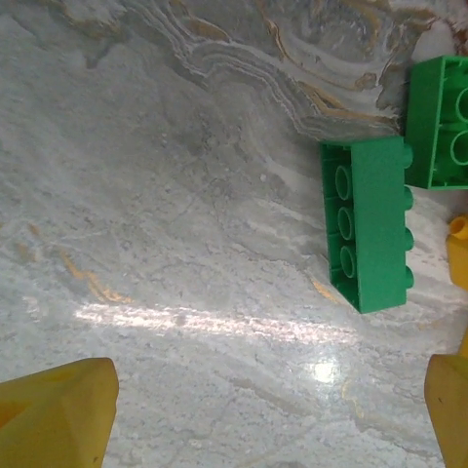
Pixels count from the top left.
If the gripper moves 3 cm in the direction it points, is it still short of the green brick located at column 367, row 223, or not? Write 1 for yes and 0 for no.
1
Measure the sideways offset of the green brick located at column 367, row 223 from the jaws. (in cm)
3.4 cm to the right.
